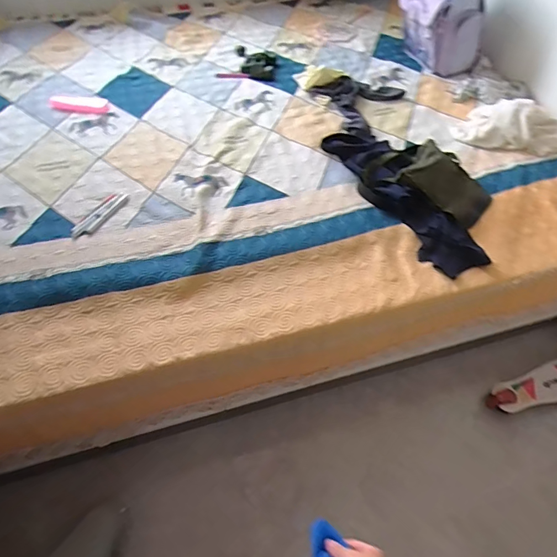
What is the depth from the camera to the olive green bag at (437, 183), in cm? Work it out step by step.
Opposite edges: (412, 157), (486, 209)
Physical size across the view ≈ 27.1 cm
Size in the image = sqrt((486 - 412)^2 + (209 - 157)^2) = 90 px
Focal length ≈ 410 px
Distance = focal length * physical size / size in the image = 410 * 27.1 / 90 = 123.5 cm
